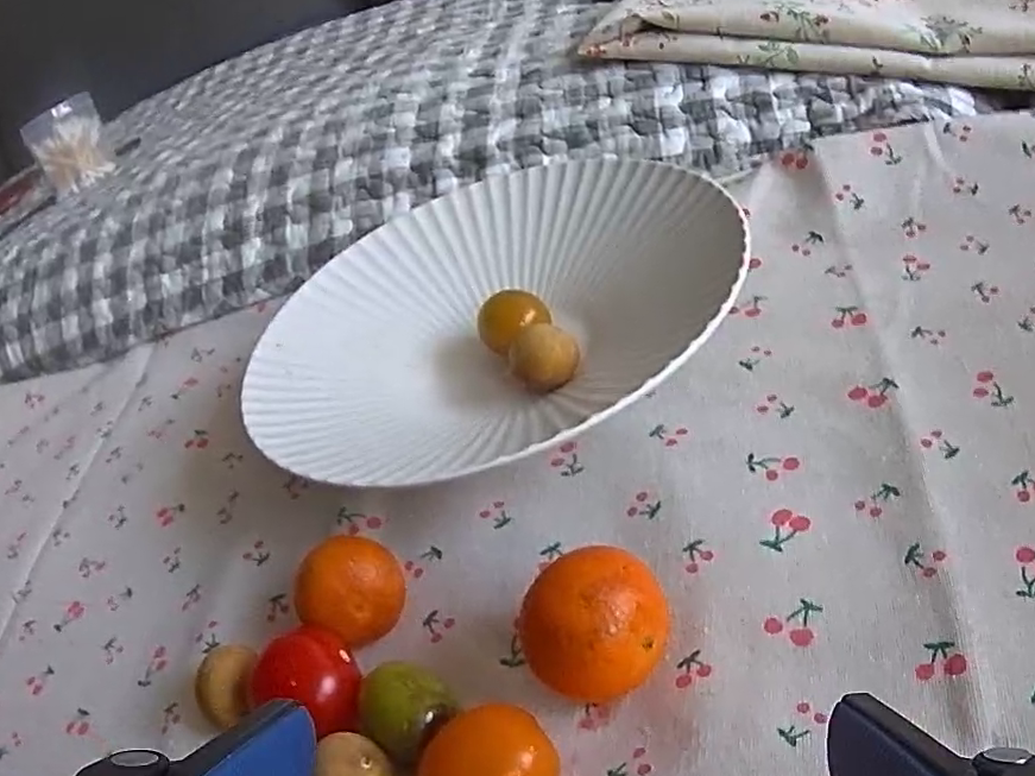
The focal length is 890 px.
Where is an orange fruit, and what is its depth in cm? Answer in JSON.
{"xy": [591, 625], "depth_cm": 22.8}
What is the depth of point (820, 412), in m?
0.30
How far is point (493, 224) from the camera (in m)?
0.42
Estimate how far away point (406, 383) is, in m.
0.38
